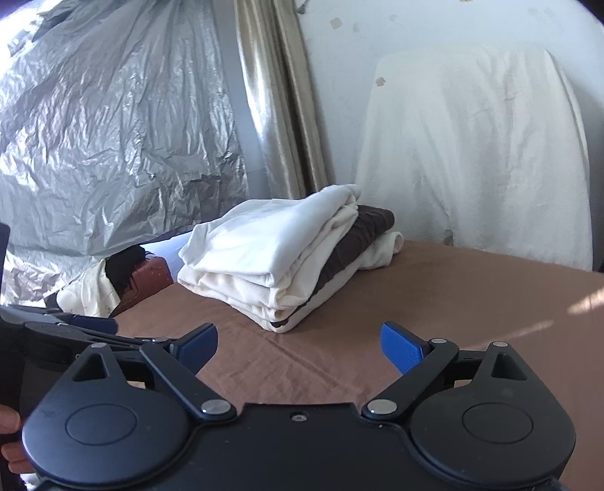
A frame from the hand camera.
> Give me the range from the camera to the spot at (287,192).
1.233 m
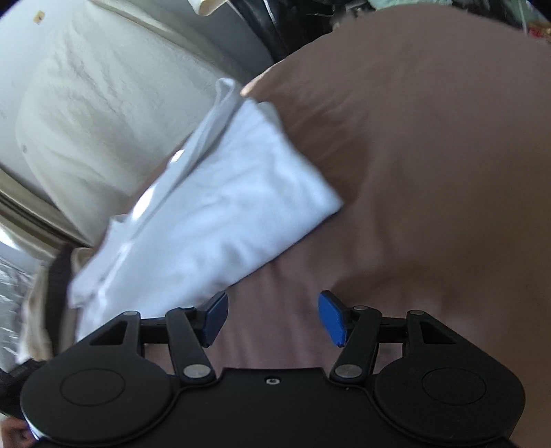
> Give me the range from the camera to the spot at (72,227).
1.140 m
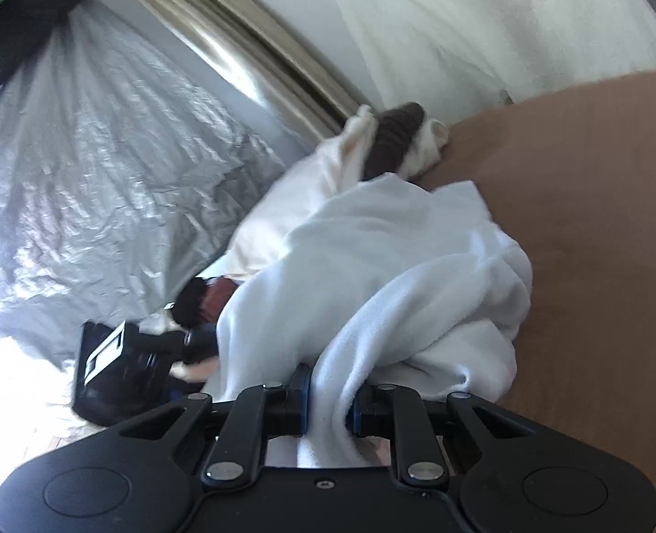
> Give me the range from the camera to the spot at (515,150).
0.421 m
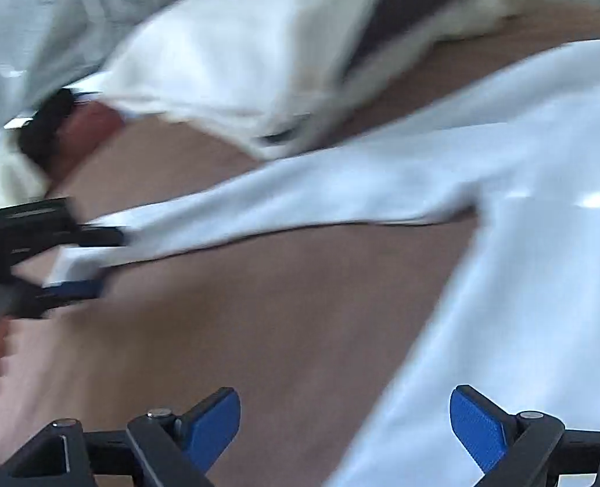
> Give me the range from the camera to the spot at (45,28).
0.684 m
